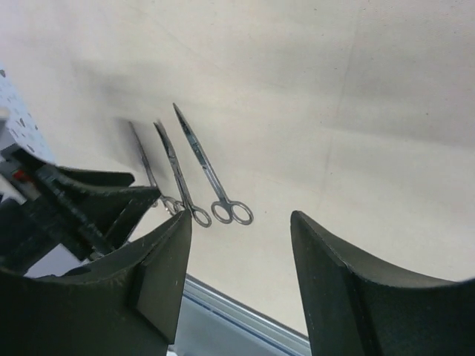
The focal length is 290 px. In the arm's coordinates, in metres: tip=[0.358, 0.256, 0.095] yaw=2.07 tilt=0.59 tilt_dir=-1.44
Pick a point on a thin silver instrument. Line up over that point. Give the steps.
Thin silver instrument: pixel (226, 204)
Going straight down, the gripper lands at: (305, 144)
Offset right in the image ≈ -0.074 m
Offset up in the image ≈ -0.096 m
Image right, in the arm's axes = (cos(yaw), sin(yaw)) = (cos(2.07), sin(2.07)) = (-0.479, 0.878)
Image up, in the arm's axes = (-sin(yaw), cos(yaw)) = (-0.878, -0.479)
Move = offset right × image right + offset up × image up = -0.074 × (-0.479, 0.878) + (-0.096) × (-0.878, -0.479) = (0.120, -0.019) m
Target = tip + move = (0.358, 0.256) + (0.120, -0.019) = (0.478, 0.237) m
Distance to move = √(0.120² + (-0.019)²) = 0.121 m
Already lined up (within 0.02 m)? 0.121 ≥ 0.02, so no
